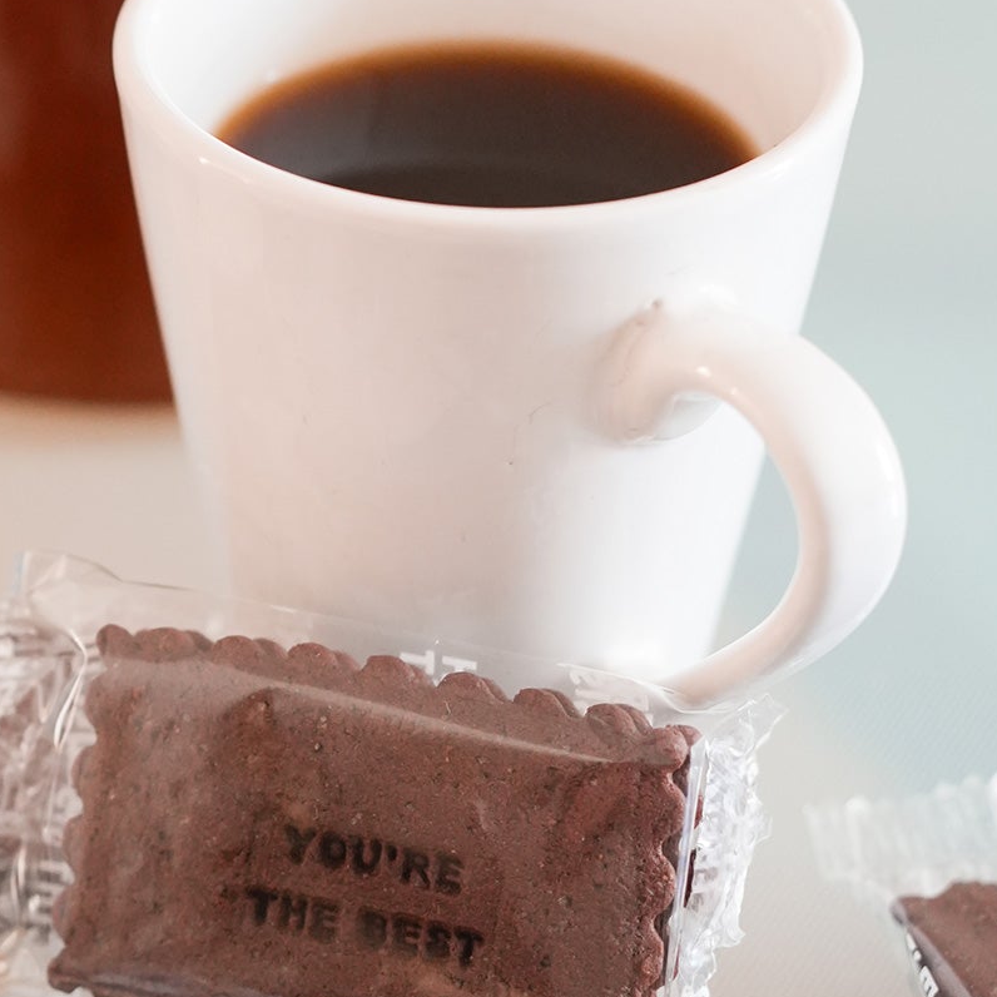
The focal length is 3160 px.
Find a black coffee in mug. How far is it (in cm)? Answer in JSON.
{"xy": [489, 127], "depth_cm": 38.9}
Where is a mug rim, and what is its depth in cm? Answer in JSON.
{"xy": [476, 217], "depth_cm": 33.3}
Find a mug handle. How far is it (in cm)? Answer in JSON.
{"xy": [804, 455], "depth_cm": 33.5}
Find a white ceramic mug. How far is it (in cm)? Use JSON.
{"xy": [512, 322], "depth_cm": 34.0}
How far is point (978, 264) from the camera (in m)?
0.477
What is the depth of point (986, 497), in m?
0.440
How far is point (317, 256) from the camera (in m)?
0.342
